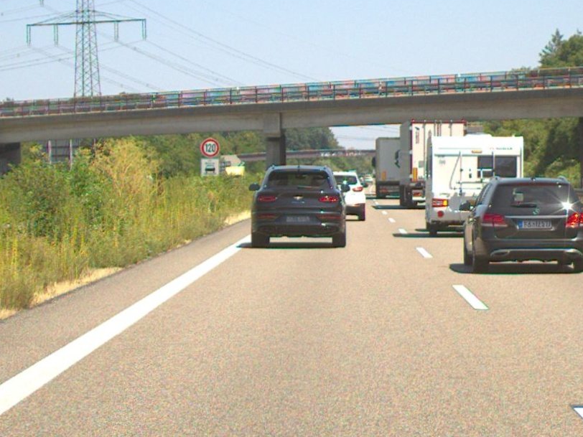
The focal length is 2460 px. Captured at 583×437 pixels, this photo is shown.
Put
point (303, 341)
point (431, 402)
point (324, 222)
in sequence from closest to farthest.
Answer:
point (431, 402) → point (303, 341) → point (324, 222)

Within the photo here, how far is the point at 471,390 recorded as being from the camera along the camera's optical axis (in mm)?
17148

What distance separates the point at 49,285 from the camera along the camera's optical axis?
28.5 metres

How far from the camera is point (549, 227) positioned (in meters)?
36.1

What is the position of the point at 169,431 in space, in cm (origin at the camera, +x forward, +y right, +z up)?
(1436, -71, -124)

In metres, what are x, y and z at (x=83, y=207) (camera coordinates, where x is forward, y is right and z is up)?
(41.54, -3.50, 0.20)

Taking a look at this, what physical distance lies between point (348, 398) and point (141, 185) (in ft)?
109

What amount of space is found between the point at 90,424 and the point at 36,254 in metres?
16.3

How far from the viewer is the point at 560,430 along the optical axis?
1450 centimetres

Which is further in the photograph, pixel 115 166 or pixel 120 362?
pixel 115 166

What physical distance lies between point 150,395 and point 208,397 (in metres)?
0.45

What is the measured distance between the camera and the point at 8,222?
109 ft

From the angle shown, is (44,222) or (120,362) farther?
(44,222)

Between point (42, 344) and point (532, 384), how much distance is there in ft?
18.7

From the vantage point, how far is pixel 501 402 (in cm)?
1626

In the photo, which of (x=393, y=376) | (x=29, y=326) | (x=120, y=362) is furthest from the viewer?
(x=29, y=326)

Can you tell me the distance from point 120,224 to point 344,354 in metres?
22.5

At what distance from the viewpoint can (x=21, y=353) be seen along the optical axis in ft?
67.6

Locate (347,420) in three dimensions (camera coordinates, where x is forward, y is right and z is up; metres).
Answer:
(15.00, 0.34, -1.23)

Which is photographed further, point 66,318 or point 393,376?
point 66,318

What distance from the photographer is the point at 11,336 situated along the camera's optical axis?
74.5 feet

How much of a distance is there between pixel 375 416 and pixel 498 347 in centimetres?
626

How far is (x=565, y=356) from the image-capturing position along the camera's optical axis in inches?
799
